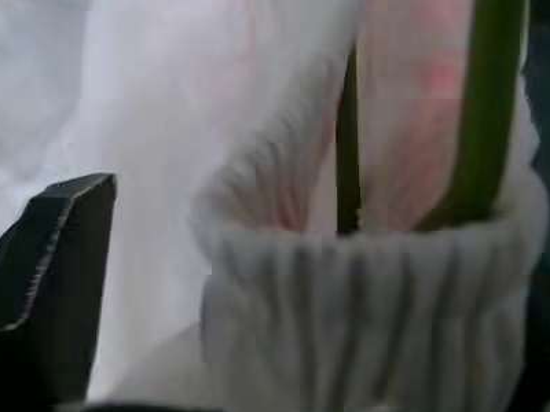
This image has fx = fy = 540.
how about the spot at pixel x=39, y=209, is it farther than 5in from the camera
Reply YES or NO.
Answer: NO
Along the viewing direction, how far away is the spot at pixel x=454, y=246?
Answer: As far as I can tell, the spot at pixel x=454, y=246 is 3.1in from the camera.
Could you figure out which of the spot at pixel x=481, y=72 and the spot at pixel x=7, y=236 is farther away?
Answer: Between the spot at pixel x=481, y=72 and the spot at pixel x=7, y=236, the one lying at greater depth is the spot at pixel x=481, y=72.
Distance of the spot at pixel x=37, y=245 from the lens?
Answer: In camera coordinates, the spot at pixel x=37, y=245 has a depth of 2.7in.
